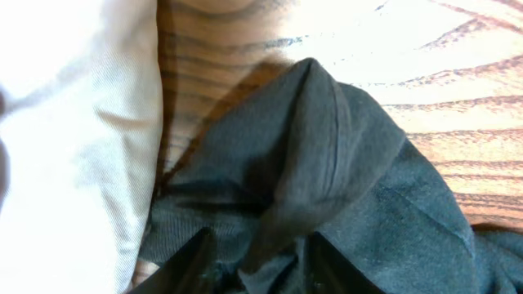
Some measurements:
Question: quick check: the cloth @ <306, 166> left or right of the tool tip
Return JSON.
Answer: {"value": "right"}

